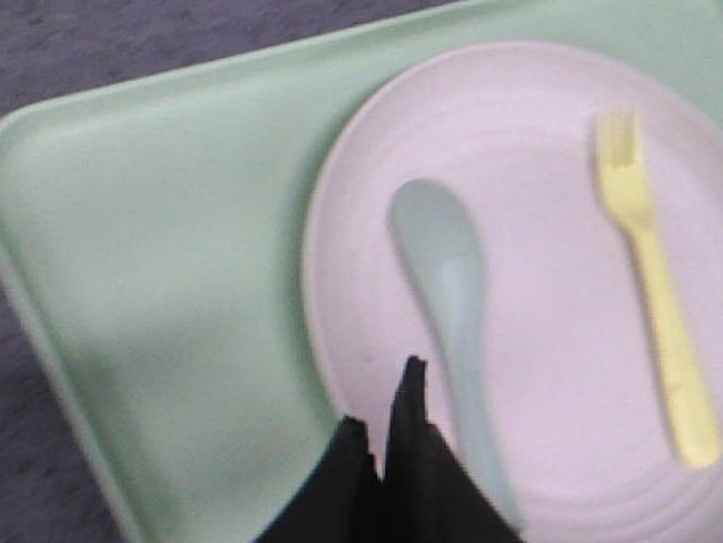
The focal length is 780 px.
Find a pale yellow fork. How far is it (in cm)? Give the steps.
Location: (696, 432)
Opposite edges: (607, 112), (702, 466)
Size in pixels = sqrt((702 - 607)**2 + (466 - 112)**2) = 367 px
Actual size ~ 16.0 cm
Depth = focal length * actual size / size in pixels = 780 * 16.0 / 367 = 34.0 cm
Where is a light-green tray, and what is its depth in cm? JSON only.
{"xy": [138, 205], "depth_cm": 28.2}
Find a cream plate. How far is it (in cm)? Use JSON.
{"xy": [492, 118], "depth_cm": 33.5}
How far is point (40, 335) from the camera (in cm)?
25.3
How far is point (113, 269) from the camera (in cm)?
27.4
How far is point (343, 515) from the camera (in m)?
0.086
